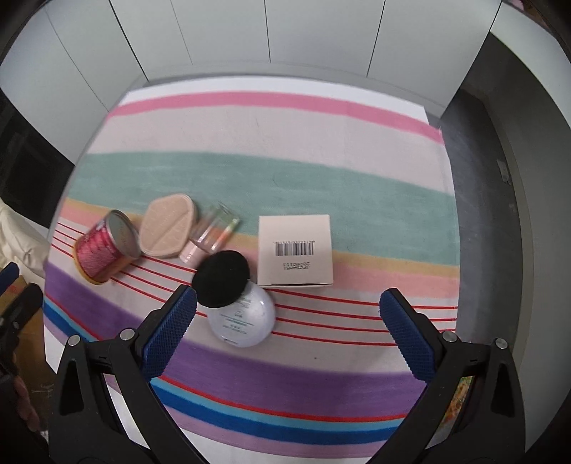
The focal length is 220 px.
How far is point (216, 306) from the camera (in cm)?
14.9
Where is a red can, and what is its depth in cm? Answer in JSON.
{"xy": [105, 246], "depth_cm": 14.5}
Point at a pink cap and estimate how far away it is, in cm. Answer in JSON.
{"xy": [192, 254], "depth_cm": 17.0}
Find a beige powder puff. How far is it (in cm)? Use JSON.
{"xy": [168, 225], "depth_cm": 18.1}
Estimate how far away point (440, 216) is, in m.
0.198
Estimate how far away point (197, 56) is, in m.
0.864
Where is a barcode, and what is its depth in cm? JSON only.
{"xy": [295, 250], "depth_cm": 14.6}
